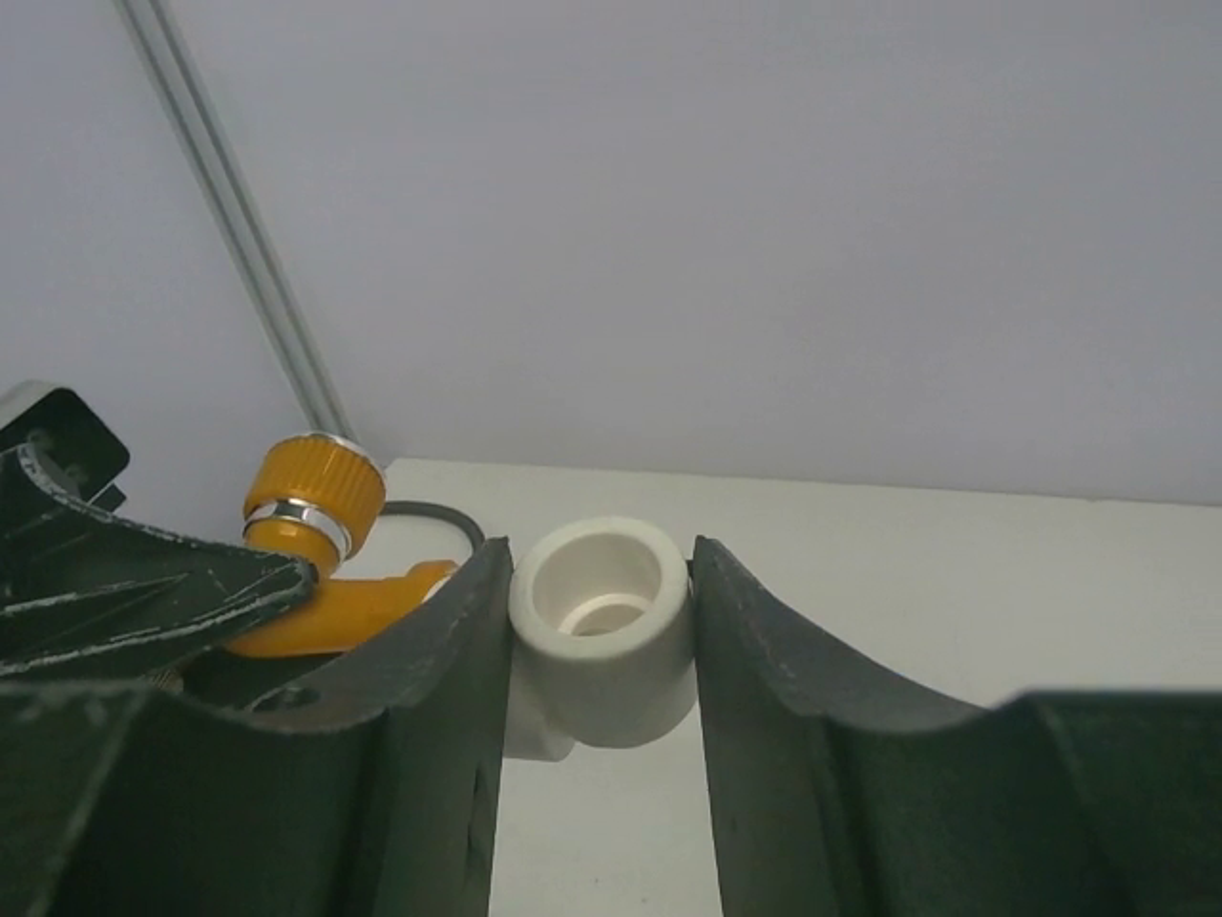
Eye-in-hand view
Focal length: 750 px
I'm about to grab the white fitting at (600,597). How wide is it?
1) 3.0 cm
2) 11.3 cm
3) 5.8 cm
1
The white fitting at (600,597) — depth?
1) 8.2 cm
2) 4.7 cm
3) 25.3 cm
4) 14.4 cm
4
